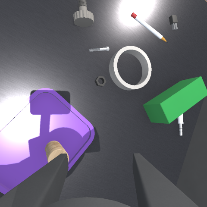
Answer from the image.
If we only count the gripper's forward direction, how far is the roll of tape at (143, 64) from the fingertips?
A) 26.7 centimetres
B) 145.3 centimetres
C) 82.6 centimetres
D) 46.9 centimetres
A

How far are the fingers' ends from the cylinder?
A) 6.8 centimetres
B) 10.5 centimetres
B

Horizontal and vertical move so the jaws point at the roll of tape?
A) 8.3 centimetres to the right / 6.4 centimetres down
B) 8.3 centimetres to the right / 6.4 centimetres up
C) 8.3 centimetres to the left / 6.4 centimetres down
D) 8.3 centimetres to the left / 6.4 centimetres up
B

Should the jaws be shifted right to match up with the block?
A) Yes
B) No
A

What depth does the camera see the block at?
A) 35.7 centimetres
B) 56.0 centimetres
C) 22.8 centimetres
A

